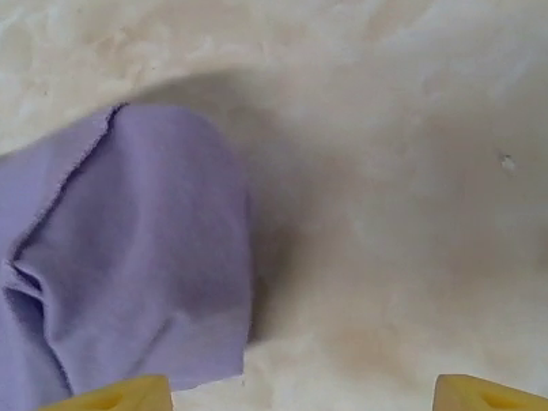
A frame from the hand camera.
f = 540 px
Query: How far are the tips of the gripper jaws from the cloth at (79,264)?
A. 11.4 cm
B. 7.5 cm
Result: B. 7.5 cm
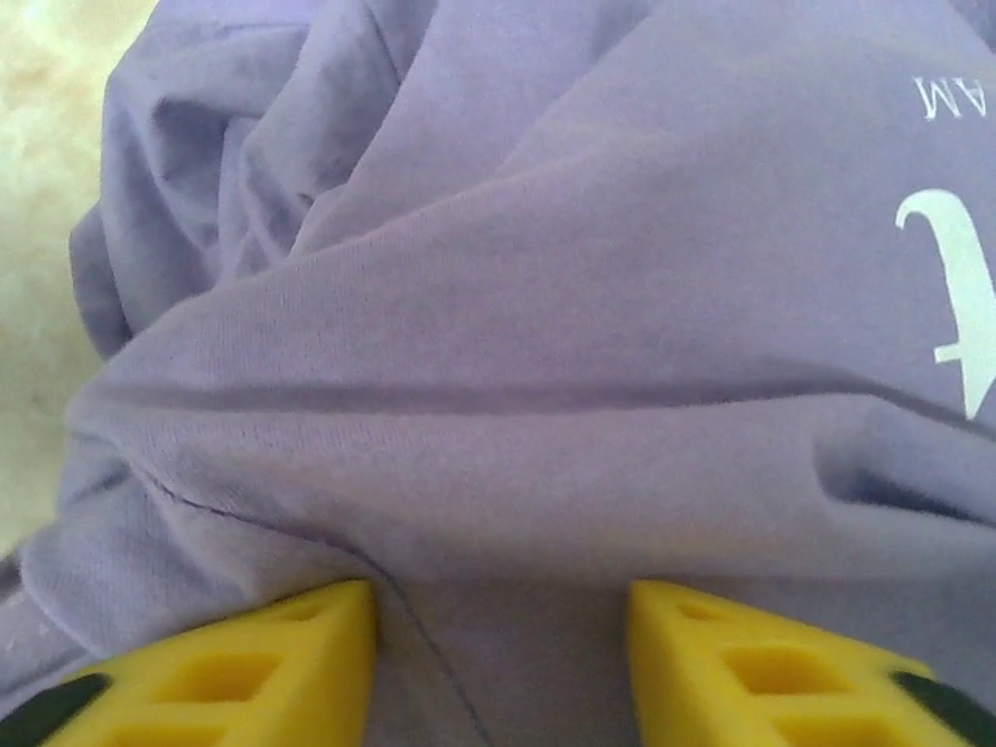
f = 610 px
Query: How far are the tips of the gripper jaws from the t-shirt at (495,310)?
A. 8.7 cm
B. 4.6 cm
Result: B. 4.6 cm
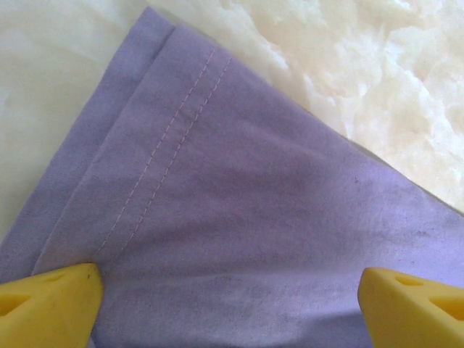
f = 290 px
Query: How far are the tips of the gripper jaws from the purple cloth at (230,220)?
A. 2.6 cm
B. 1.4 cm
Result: A. 2.6 cm
